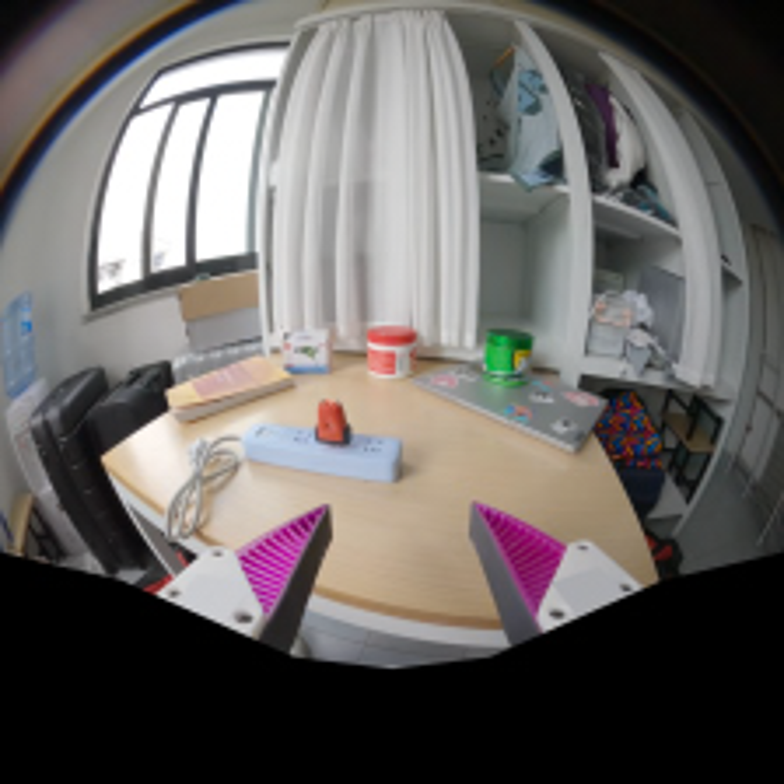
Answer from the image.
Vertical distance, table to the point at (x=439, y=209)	34 centimeters
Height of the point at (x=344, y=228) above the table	31 centimeters
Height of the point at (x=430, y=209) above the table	34 centimeters
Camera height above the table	21 centimeters
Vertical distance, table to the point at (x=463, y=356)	2 centimeters
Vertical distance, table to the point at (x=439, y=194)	38 centimeters
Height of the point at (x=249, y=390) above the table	2 centimeters
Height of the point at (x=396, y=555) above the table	0 centimeters
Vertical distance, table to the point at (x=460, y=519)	0 centimeters
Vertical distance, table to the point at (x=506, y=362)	6 centimeters
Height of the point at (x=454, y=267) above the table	22 centimeters
